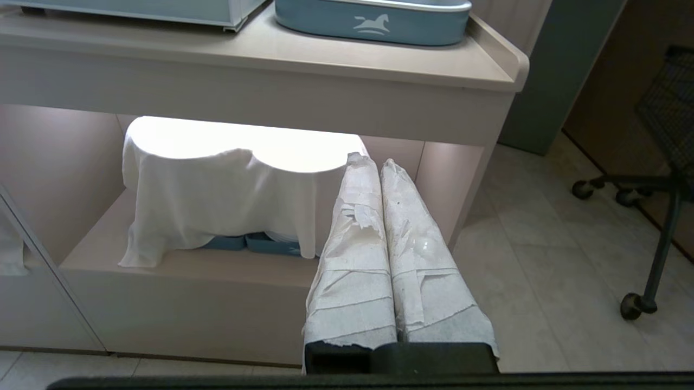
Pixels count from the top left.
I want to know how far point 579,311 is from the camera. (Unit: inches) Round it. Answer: 50 in
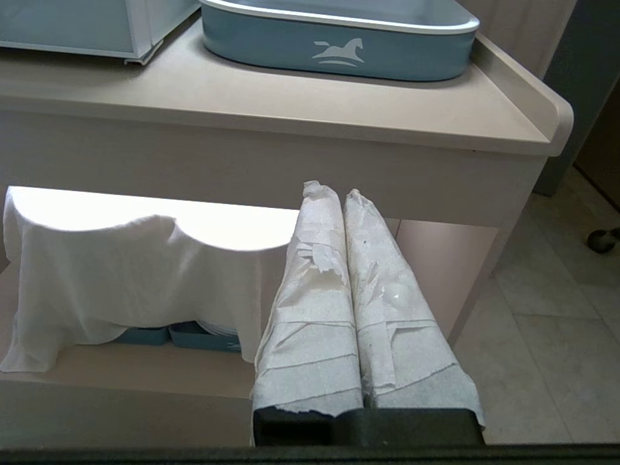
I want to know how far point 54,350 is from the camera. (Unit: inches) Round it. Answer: 27 in
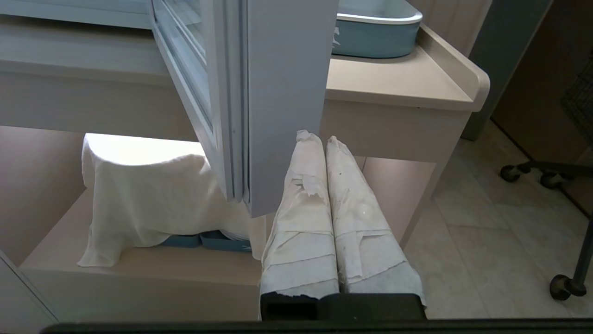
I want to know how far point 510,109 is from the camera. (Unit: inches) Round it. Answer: 80 in
